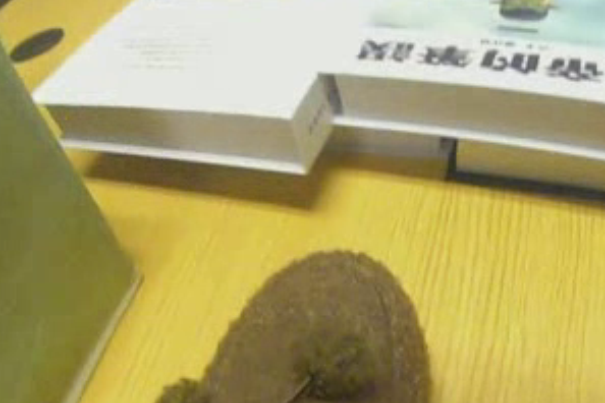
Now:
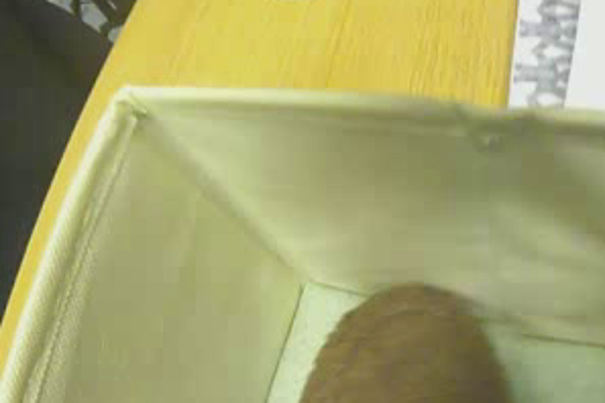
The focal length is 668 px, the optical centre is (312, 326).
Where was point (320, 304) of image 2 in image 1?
out of view
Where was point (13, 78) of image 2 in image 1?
out of view
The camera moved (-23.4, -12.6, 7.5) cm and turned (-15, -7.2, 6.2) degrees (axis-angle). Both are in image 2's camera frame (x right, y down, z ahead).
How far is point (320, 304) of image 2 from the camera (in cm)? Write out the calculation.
Match in image 1: out of view, so can't triangulate
Depth ≈ 29.6 cm
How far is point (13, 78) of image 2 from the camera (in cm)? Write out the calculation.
Match in image 1: out of view, so can't triangulate
Depth ≈ 68.0 cm
